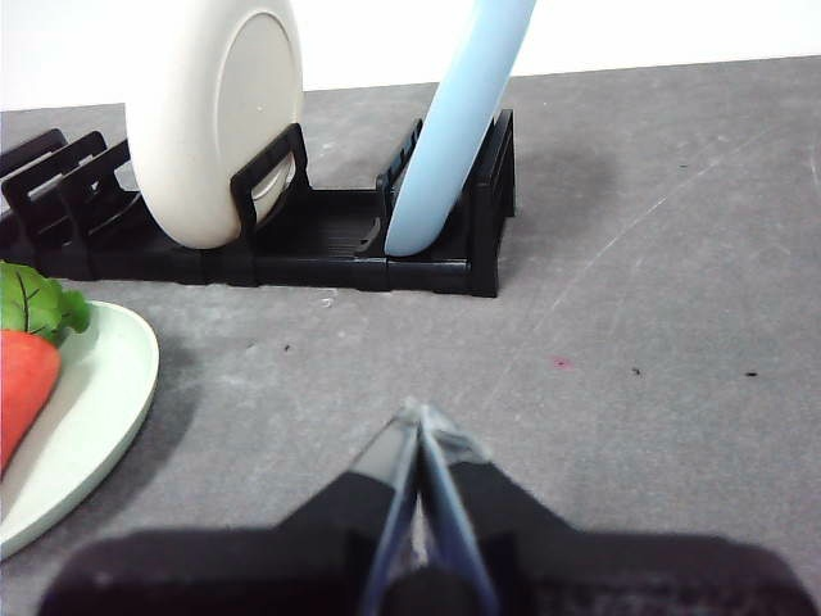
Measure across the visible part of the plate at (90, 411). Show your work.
Actual span ≈ 13.6 cm
Edge pixels: (33, 539), (134, 313)
Span in the image = √((134 - 33)² + (539 - 313)²) = 248 px
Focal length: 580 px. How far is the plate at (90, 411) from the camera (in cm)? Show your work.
Distance from the camera = focal length · actual span / span in the image = 580 · 13.6 / 248 = 31.8 cm
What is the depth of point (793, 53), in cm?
64.5
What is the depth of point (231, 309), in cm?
38.9
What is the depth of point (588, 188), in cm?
46.2
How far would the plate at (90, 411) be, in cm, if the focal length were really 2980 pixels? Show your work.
Distance from the camera = focal length · actual span / span in the image = 2980 · 13.6 / 248 = 163.4 cm
